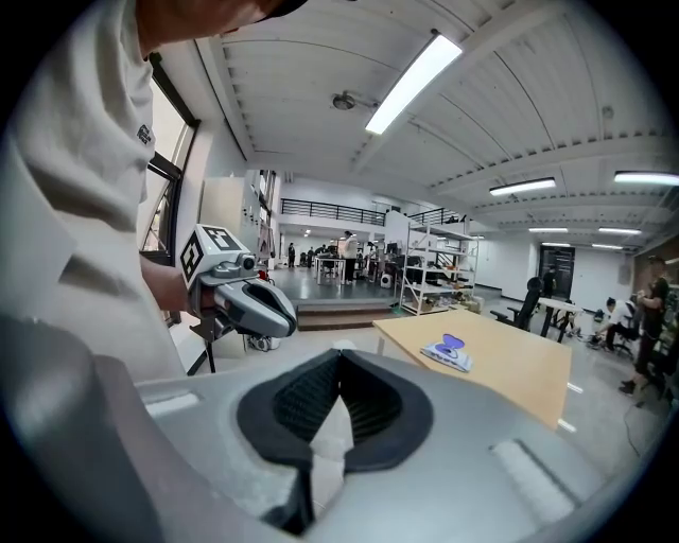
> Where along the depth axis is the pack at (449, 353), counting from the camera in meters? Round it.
approx. 0.6 m
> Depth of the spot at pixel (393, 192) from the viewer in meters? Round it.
approx. 3.3 m
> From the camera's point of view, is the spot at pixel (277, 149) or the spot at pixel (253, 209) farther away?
the spot at pixel (277, 149)
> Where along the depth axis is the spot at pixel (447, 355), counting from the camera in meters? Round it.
approx. 0.6 m
